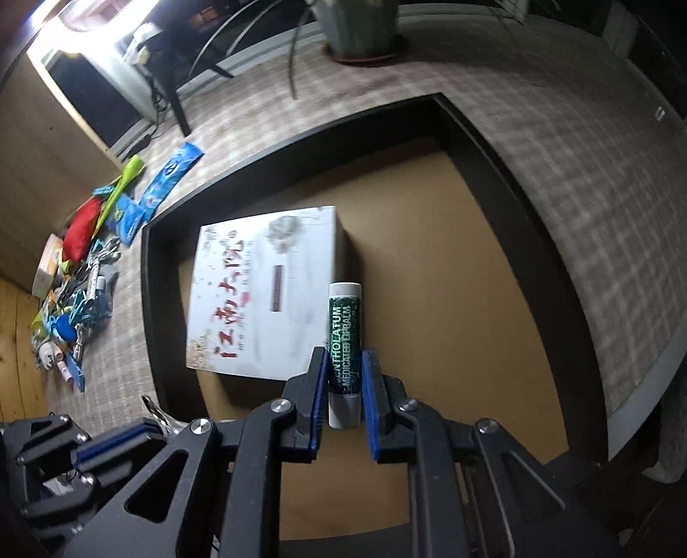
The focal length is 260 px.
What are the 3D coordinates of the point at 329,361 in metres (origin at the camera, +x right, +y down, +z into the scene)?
(-0.005, 0.032, 0.113)

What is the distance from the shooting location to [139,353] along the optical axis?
0.715 ft

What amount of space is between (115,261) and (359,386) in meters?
0.36

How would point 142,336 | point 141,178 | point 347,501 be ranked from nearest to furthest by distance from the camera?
point 347,501, point 142,336, point 141,178

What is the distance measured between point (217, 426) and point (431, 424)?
0.07 metres

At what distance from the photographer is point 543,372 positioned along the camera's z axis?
0.462ft

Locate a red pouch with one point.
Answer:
(81, 234)

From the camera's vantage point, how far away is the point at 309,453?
63 mm

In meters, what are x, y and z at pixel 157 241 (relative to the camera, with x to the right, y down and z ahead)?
(-0.176, -0.045, 0.205)

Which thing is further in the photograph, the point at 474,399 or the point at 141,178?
the point at 141,178

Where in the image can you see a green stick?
[120,189]

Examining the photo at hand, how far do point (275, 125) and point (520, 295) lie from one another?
0.923ft

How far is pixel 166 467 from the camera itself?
0.155 feet

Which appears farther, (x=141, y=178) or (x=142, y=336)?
(x=141, y=178)

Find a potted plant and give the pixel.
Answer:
[356,25]

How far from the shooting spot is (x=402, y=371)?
0.16 metres

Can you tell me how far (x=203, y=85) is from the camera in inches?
12.22

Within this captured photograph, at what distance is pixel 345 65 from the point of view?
0.25 meters

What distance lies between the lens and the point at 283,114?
0.24 meters

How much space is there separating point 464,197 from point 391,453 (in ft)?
0.60
